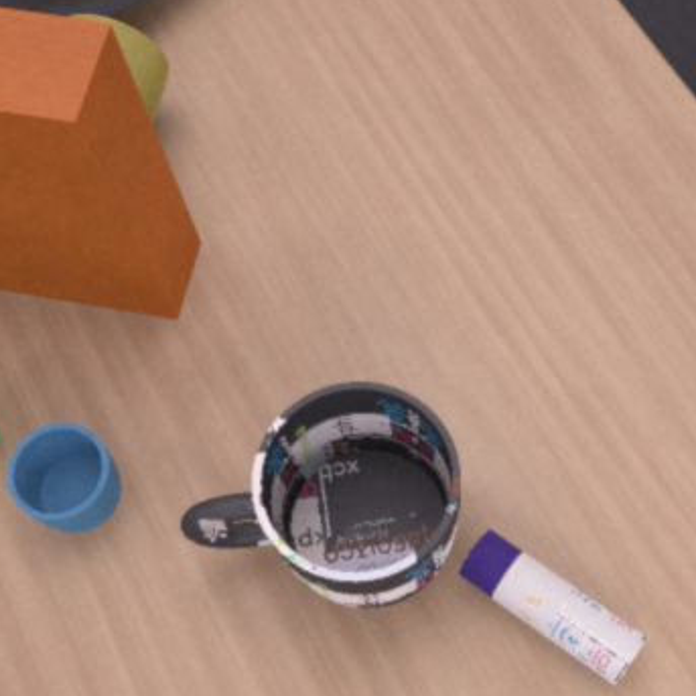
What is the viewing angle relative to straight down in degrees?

25

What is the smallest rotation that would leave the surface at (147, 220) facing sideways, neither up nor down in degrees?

0

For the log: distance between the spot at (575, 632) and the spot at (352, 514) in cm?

9.8

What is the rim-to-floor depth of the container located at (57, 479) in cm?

2.4

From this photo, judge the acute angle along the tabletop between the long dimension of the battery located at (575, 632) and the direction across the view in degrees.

38

